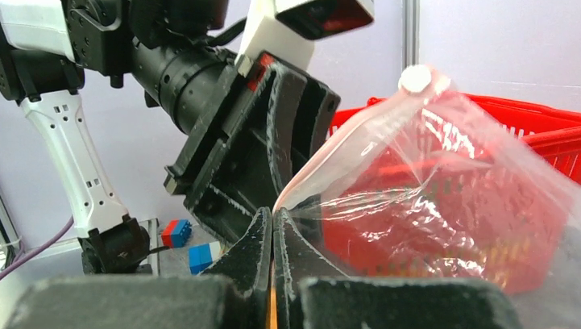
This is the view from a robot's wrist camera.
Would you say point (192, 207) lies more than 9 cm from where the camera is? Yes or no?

yes

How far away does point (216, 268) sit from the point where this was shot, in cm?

8.3 cm.

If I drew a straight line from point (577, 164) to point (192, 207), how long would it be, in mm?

Somewhere around 430 mm.

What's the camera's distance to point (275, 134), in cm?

17.8 cm.

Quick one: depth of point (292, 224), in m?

Roughly 0.119 m.

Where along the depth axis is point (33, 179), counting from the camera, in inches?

Point (33, 179) sits about 27.6 in away.

